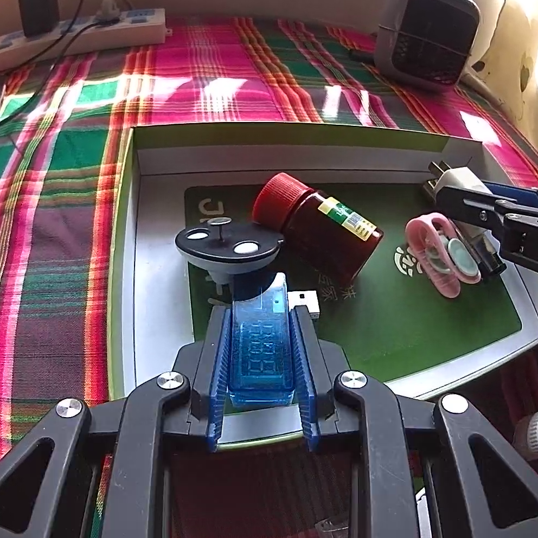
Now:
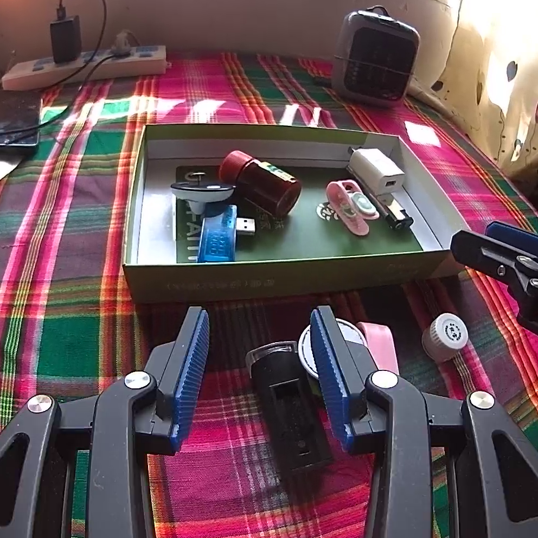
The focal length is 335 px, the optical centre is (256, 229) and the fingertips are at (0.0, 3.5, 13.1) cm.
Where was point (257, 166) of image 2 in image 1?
[318, 208]
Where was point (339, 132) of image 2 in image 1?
[406, 135]
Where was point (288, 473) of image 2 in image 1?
out of view
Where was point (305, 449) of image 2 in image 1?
out of view
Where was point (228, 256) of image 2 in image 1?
[281, 373]
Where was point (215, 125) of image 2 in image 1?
[238, 122]
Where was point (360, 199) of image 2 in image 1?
[458, 251]
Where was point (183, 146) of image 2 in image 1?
[193, 157]
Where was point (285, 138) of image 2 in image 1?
[337, 143]
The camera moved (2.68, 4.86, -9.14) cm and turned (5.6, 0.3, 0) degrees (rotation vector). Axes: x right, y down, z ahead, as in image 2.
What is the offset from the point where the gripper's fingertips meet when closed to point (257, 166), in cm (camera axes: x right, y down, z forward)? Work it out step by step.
Same point in image 1: (318, 208)
Lens distortion: small
Corrected for the turn = (318, 208) rotated by (-5.6, -0.3, 0) degrees = (316, 241)
Disparity in y = 241 − 166 = 75 px
Pixels from centre = 241 − 229 = 12 px
Depth = (focal length × move down − pixels from centre × move ahead) ÷ disparity = (335 × 4.86 − 12 × (-9.14)) ÷ 75 = (1628.1 − (-109.68)) ÷ 75 = 1737.78 ÷ 75 = 23.2 cm
Right of the camera ≈ 0.0 cm
Down from the camera ≈ -4.5 cm
Offset = (right, down, depth) − fingertips = (0.0, -4.5, 23.2) − (0.0, 3.5, 13.1) = (0.0, -8.0, 10.1) cm
Between the fingers? no
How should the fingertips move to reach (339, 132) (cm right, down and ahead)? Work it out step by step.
Same point in image 1: (406, 135)
Lens distortion: too large to triangulate
Estimated depth ≈ 29.3 cm
Right of the camera ≈ 7.6 cm
Down from the camera ≈ -9.0 cm
Offset = (right, down, depth) − fingertips = (7.6, -9.0, 29.3) − (0.0, 3.5, 13.1) = (7.6, -12.5, 16.2) cm
Between the fingers? no
